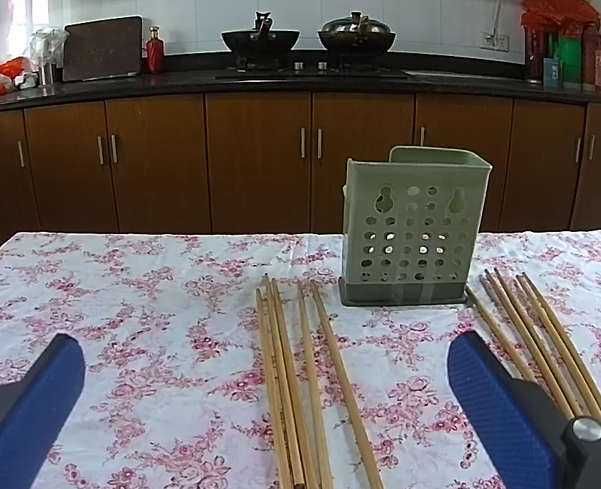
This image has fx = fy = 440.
Prompt: Which one is less deep in the scene, the pale green perforated utensil holder near (414, 229) or the dark counter near (307, 75)?
Response: the pale green perforated utensil holder

Prompt: For this image, determine the depth of the spot at pixel (84, 43).
Response: 70.8in

Prompt: the depth at the spot at pixel (561, 71)?
Response: 69.5in

